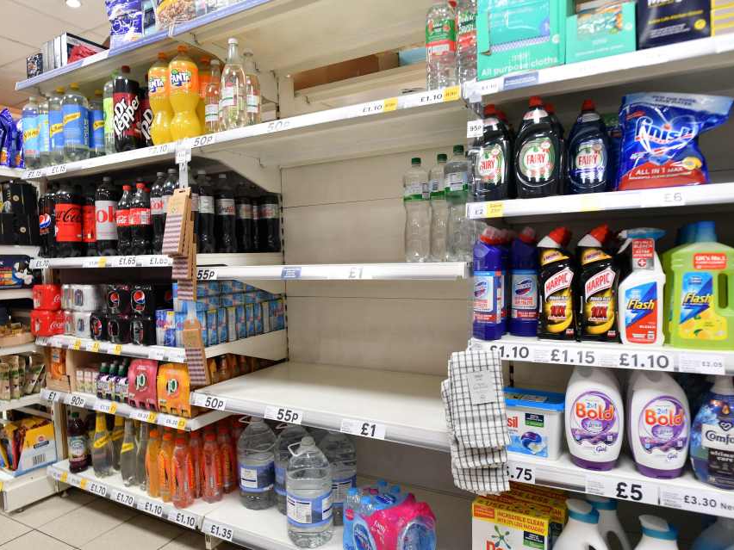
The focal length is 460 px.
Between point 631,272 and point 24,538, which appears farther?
point 24,538

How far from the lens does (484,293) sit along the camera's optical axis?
4.62 ft

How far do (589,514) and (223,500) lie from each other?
1.64 m

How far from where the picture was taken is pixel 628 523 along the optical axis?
71.0 inches

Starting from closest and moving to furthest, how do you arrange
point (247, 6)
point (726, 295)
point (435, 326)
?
point (726, 295) → point (247, 6) → point (435, 326)

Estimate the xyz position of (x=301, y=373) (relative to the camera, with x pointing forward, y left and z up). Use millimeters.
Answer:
(2346, 339, -507)

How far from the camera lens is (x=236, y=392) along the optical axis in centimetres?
206

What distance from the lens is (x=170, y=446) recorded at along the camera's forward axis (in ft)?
7.35

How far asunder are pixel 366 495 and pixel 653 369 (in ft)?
3.56

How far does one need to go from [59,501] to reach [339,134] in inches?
105

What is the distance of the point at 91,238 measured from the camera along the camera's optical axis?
2.53 metres

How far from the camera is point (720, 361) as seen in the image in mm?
1177

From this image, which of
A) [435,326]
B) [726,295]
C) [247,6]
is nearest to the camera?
[726,295]

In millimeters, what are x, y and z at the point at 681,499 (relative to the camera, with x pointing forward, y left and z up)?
(1220, -822, -587)

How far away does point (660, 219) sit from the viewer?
1697 millimetres

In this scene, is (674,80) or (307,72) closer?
(674,80)

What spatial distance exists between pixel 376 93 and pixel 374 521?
1.94 meters

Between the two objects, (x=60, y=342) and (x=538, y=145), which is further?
(x=60, y=342)

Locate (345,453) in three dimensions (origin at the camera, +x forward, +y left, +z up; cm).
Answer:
(221, 10, -86)

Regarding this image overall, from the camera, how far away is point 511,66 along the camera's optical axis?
4.56ft

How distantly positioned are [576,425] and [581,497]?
0.51 meters

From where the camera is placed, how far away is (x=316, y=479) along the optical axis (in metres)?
1.99

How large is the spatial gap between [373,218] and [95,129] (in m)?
1.66
